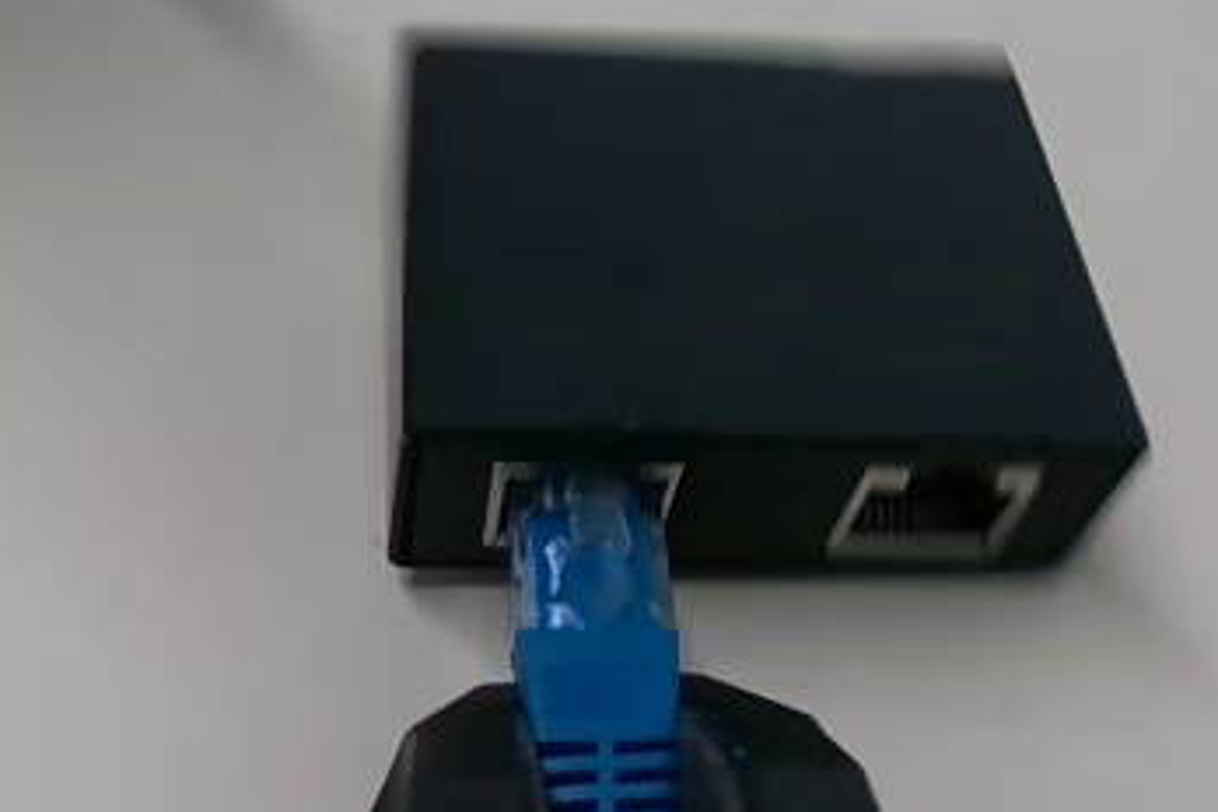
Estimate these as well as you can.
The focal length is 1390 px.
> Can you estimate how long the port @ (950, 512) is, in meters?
0.014 m
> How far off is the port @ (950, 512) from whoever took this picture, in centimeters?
10.5 cm
